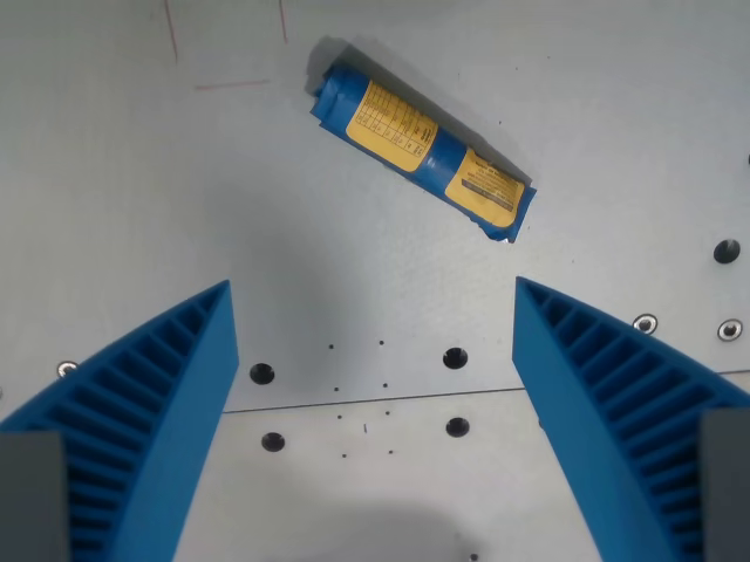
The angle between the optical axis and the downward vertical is 23 deg.
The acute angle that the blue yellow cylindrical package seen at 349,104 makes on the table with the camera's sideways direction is 33 deg.
